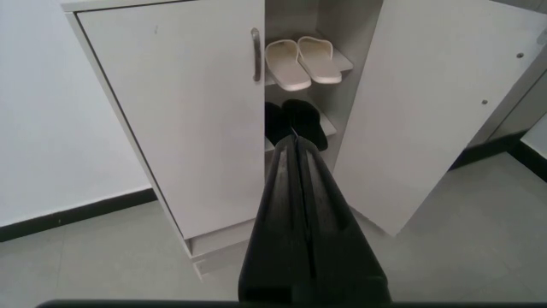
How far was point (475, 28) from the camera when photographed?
1.555 feet

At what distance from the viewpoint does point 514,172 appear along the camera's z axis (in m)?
1.320

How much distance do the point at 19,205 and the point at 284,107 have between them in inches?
37.58

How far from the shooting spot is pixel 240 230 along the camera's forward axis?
1.040m

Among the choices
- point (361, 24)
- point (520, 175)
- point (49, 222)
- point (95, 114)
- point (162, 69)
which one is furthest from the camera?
point (520, 175)

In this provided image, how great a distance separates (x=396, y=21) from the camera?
55.3cm

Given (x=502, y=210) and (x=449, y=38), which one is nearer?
(x=449, y=38)

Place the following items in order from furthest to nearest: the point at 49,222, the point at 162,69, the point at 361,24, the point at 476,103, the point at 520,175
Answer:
the point at 520,175 → the point at 49,222 → the point at 361,24 → the point at 476,103 → the point at 162,69

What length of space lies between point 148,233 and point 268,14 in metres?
0.866

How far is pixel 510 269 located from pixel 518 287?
2.47 inches

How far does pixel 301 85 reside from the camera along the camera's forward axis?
2.018 ft

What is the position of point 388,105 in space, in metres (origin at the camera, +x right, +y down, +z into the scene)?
(0.281, -0.123, 0.676)

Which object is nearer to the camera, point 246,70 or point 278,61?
point 246,70

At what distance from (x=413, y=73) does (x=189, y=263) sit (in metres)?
0.908

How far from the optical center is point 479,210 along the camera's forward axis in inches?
46.61

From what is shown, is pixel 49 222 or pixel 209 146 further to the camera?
pixel 49 222

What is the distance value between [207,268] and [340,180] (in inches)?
22.07

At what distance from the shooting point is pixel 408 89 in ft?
2.011

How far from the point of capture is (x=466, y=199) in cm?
121.5

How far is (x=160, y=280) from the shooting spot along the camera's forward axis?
953 mm

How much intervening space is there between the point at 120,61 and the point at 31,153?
642 mm

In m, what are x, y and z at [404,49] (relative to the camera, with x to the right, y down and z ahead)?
(0.271, -0.220, 0.571)

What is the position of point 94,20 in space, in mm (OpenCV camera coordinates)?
(-239, -183, 375)
